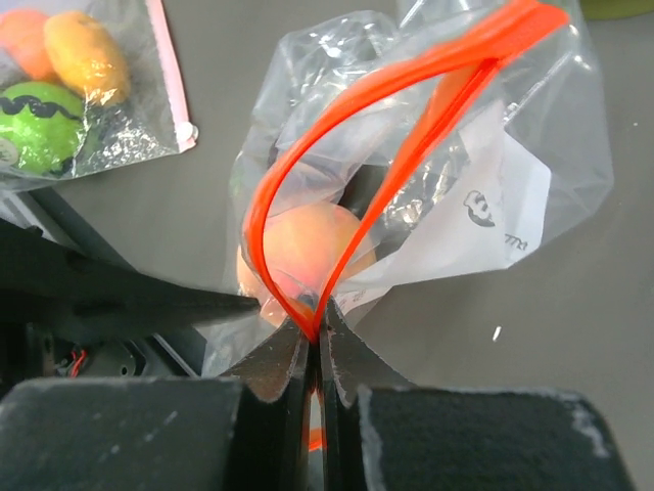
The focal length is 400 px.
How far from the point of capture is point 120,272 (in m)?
0.14

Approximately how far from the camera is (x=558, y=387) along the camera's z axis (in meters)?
0.19

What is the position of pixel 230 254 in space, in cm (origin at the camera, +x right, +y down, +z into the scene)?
(-7.2, 0.4, 30.0)

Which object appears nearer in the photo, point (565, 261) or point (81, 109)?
point (565, 261)

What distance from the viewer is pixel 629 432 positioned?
0.18 m

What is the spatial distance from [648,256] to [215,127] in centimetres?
29.9

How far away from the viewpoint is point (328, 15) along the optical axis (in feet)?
0.95

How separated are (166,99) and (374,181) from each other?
21.9 centimetres

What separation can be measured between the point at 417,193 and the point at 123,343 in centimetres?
26.7

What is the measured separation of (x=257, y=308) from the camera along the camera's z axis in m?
0.18

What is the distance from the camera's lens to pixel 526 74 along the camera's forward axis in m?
0.21

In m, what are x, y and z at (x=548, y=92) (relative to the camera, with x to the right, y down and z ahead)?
(0.116, -0.082, 0.207)

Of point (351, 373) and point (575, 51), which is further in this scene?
point (575, 51)

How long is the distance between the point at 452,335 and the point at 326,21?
0.23 metres

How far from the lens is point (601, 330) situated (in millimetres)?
188

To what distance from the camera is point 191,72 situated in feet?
1.15

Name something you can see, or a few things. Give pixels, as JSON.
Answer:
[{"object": "orange zip strip", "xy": [388, 92]}, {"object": "bag", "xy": [531, 153]}]

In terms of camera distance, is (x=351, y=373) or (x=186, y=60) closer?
(x=351, y=373)
